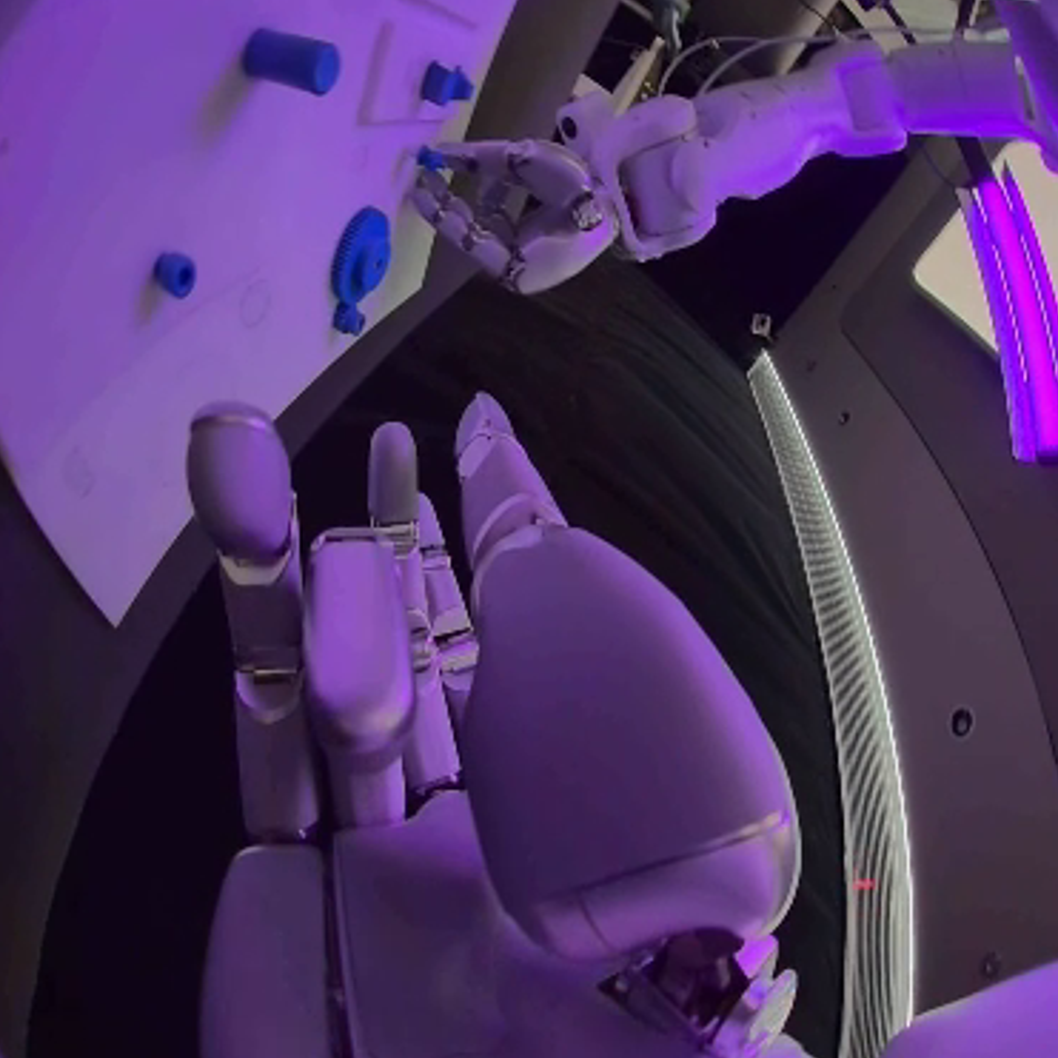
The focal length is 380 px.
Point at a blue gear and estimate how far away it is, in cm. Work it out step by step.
Position in the image: (363, 255)
Edge pixels: (346, 306), (378, 209)
Apparent span = sqrt((378 - 346)^2 + (306 - 209)^2) = 102 px
True span: about 6.2 cm
Depth = focal length * true span / apparent span = 380 * 6.2 / 102 = 23.1 cm
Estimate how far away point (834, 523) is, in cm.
160.3
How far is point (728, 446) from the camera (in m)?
1.739
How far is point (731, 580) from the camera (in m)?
1.245
